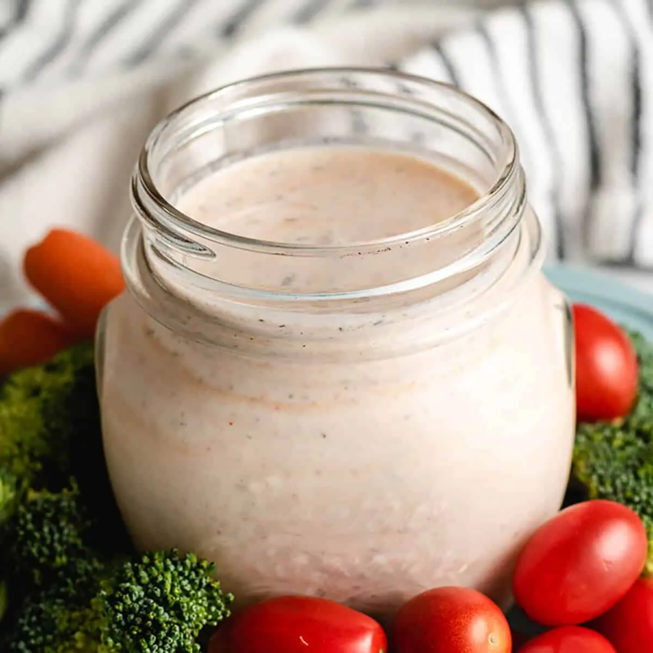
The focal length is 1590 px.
Operator: How wide is the red cherry tomato near column 580, row 564 from the gripper's point of view?
Robot: 1.9 cm
Operator: Next: overall length of the jar rim near column 322, row 249.
Robot: 6.8 cm
Operator: Set the gripper width for the glass mason jar near column 340, row 363: how wide is it?
Robot: 8.4 cm
Operator: Depth of the jar rim near column 322, row 249 from the viewer?
Robot: 26.3 cm
Operator: How wide should I open the fingers to get around the carrot slice near column 74, row 277?
Robot: 1.8 cm
Operator: Estimate the distance that separates the red cherry tomato near column 580, row 564 and the glass mason jar near column 340, row 363.
Robot: 5.9 cm
